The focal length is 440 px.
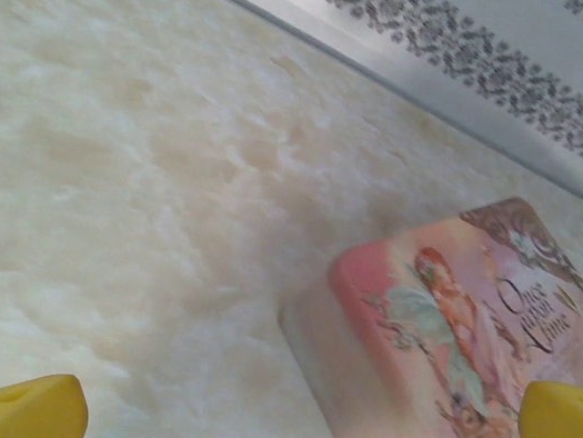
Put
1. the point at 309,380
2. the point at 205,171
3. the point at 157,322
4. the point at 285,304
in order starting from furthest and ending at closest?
1. the point at 205,171
2. the point at 285,304
3. the point at 309,380
4. the point at 157,322

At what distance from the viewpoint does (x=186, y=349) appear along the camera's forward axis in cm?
26.4

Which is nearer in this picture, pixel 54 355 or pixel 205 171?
pixel 54 355

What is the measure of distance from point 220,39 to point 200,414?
35.3cm

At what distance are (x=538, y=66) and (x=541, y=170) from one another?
17.6cm

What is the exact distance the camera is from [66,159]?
29.5 centimetres

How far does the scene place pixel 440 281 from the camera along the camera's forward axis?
0.275 meters

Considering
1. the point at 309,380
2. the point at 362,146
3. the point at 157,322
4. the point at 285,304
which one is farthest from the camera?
the point at 362,146

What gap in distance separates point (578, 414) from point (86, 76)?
368 mm

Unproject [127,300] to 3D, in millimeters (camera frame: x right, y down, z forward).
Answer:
(-99, 50, 263)

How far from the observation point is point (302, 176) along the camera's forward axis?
395 mm

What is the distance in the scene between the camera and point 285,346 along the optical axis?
29.7 centimetres

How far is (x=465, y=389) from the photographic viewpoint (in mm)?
237

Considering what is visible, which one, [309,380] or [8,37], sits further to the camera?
[8,37]

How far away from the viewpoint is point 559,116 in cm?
61.6

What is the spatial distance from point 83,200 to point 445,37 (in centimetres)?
46.6

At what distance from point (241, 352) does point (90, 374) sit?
3.52 inches

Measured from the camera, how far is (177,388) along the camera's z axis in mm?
249

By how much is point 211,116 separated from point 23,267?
19.6 cm

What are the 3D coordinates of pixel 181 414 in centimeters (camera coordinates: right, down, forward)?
(-6.2, 11.1, 24.2)

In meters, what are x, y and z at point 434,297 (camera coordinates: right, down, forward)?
(0.088, 0.048, 0.265)

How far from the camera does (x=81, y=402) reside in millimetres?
92
